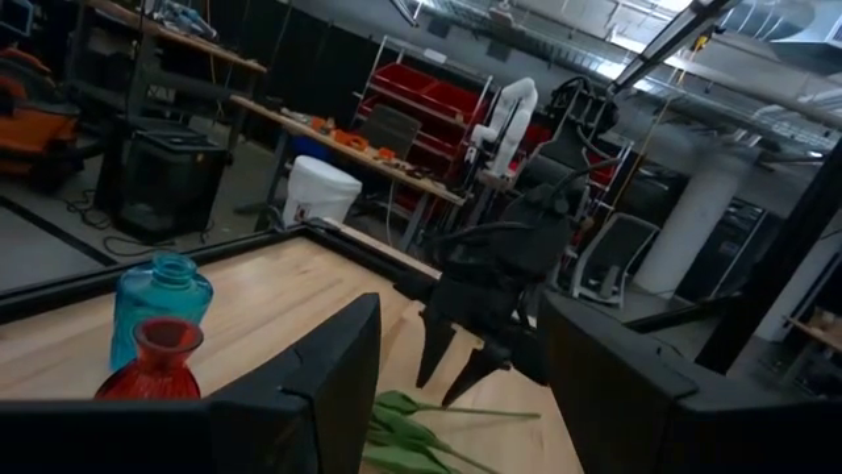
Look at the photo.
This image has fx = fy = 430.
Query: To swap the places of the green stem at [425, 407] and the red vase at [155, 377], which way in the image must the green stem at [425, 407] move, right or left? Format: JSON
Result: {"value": "left"}
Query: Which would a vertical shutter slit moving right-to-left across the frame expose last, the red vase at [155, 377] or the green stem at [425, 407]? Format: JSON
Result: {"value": "the red vase"}
